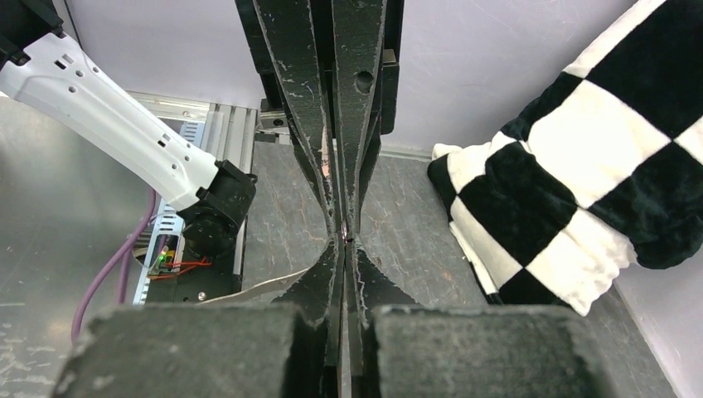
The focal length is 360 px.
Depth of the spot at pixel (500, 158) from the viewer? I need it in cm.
The depth is 57.1 cm.
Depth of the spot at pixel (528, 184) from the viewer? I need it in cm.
The depth is 53.7 cm.
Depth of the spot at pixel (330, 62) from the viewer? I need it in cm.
The depth is 15.2 cm.
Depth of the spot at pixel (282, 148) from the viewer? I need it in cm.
The depth is 68.3 cm.
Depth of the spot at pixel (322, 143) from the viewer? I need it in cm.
The depth is 15.7 cm.
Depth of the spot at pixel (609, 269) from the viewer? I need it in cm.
The depth is 53.0 cm.
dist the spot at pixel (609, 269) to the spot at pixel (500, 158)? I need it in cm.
The distance is about 22.8 cm.
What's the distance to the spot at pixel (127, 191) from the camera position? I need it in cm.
The camera is 54.0 cm from the spot at pixel (127, 191).
